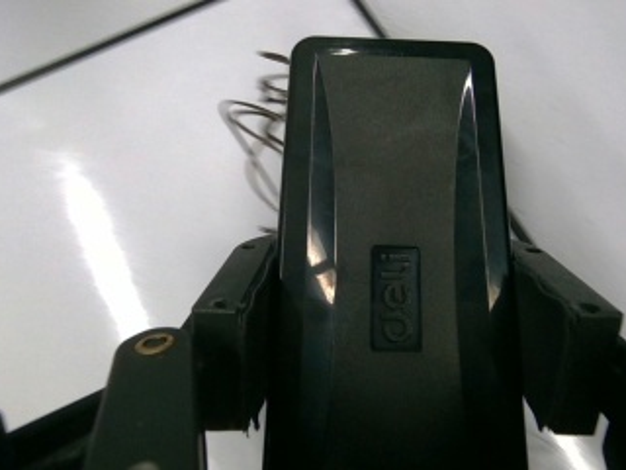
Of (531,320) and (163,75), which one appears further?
(163,75)

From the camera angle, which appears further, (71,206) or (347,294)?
(71,206)

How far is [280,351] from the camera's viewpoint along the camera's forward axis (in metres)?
0.074

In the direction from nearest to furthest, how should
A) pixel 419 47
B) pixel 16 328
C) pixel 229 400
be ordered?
pixel 229 400 < pixel 419 47 < pixel 16 328

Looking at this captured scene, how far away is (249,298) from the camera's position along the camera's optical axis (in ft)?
0.220

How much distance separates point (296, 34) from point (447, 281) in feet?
0.338

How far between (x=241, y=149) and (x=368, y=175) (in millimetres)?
60

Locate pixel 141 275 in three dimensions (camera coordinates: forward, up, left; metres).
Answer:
(0.120, -0.011, 0.047)

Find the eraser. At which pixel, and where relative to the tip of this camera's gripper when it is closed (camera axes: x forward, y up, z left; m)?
(388,196), offset (-0.033, 0.014, 0.002)

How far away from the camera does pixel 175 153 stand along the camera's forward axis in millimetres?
130

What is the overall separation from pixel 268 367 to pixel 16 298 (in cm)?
8.7

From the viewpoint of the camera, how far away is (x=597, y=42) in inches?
5.42

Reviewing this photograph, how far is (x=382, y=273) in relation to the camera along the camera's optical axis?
0.075 m

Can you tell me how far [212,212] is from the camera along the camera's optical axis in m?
0.124

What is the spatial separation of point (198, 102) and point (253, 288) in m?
0.085

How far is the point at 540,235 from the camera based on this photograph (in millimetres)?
120

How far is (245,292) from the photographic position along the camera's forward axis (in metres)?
0.067

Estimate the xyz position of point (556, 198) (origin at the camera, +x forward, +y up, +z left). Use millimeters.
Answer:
(123, 11, -74)
